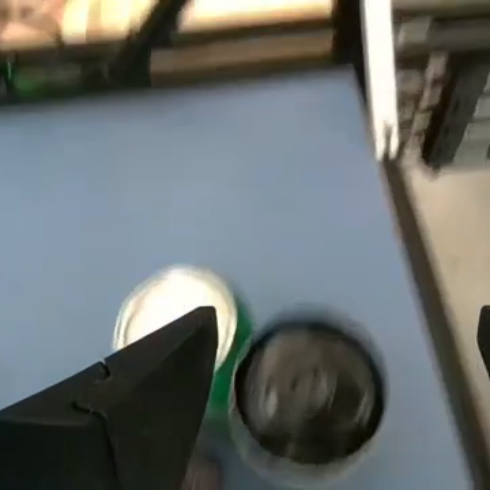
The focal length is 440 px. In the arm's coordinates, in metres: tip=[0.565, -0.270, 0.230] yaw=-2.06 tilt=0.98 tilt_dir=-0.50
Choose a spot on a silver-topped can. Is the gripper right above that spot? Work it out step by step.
Silver-topped can: pixel (306, 391)
Going straight down, the gripper lands at: (335, 394)
Gap right in the picture ≈ -0.010 m
Gap up in the picture ≈ 0.002 m
Picture right, in the arm's axes = (cos(yaw), sin(yaw)) = (cos(-2.06), sin(-2.06)) = (-0.470, -0.883)
Picture up, in the arm's axes = (-sin(yaw), cos(yaw)) = (0.883, -0.470)
Move = gap right × picture right + gap up × picture up = -0.010 × (-0.470, -0.883) + 0.002 × (0.883, -0.470) = (0.006, 0.008) m
Goal = tip + move = (0.565, -0.270) + (0.006, 0.008) = (0.571, -0.262) m
Length of the move = √(0.006² + 0.008²) = 0.010 m
Lined up (within 0.02 m)? 0.010 < 0.02, so yes
